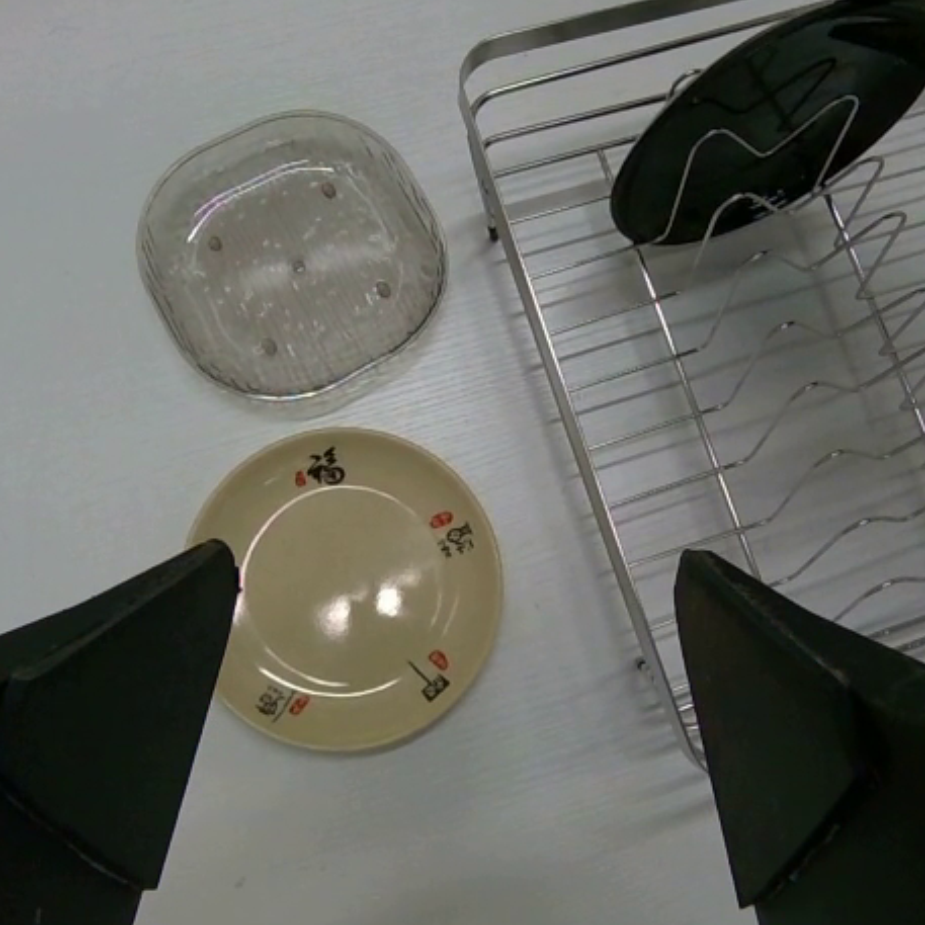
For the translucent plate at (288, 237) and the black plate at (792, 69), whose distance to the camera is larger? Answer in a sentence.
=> It would be the translucent plate.
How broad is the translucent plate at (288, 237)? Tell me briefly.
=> roughly 14.5 cm
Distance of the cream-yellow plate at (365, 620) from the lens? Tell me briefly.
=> Looks like 38.4 cm.
